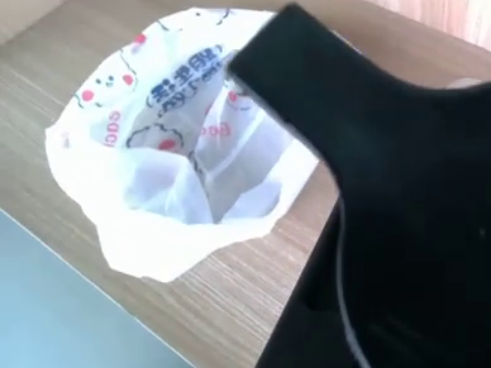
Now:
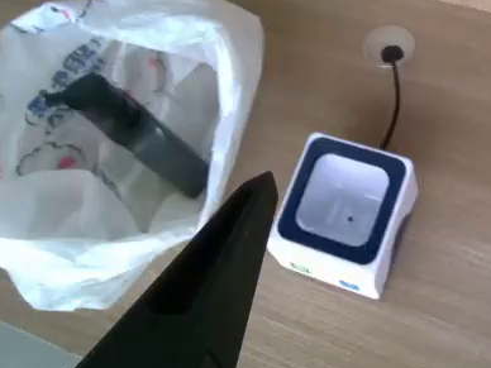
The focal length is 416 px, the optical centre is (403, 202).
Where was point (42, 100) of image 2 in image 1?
[163, 87]
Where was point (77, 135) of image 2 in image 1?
[183, 123]
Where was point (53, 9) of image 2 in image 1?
[197, 14]
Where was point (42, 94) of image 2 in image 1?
[164, 82]
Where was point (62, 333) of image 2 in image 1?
[127, 294]
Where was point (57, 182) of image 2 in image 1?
[156, 160]
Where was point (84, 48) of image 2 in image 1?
[208, 51]
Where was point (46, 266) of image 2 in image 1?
[136, 231]
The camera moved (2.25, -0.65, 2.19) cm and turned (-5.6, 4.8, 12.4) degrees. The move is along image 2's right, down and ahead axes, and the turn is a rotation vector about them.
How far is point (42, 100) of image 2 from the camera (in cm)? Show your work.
Same point in image 1: (163, 87)
Lens distortion: small
Corrected for the turn = (163, 87) rotated by (5.6, -4.8, -12.4) degrees = (81, 98)
Parallax in x = 81 − 42 = 39 px
Pixels from centre = 81 − 403 = -322 px
Depth = (focal length × move right − pixels from centre × move ahead) ÷ parallax = (416 × 2.25 − (-322) × 2.19) ÷ 39 = (936 − (-705.18)) ÷ 39 = 1641.18 ÷ 39 = 42.1 cm
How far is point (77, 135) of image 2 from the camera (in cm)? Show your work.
Same point in image 1: (183, 123)
Lens distortion: small
Corrected for the turn = (183, 123) rotated by (5.6, -4.8, -12.4) degrees = (114, 132)
Parallax in x = 114 − 77 = 37 px
Pixels from centre = 114 − 403 = -289 px
Depth = (focal length × move right − pixels from centre × move ahead) ÷ parallax = (416 × 2.25 − (-289) × 2.19) ÷ 37 = (936 − (-632.91)) ÷ 37 = 1568.91 ÷ 37 = 42.4 cm
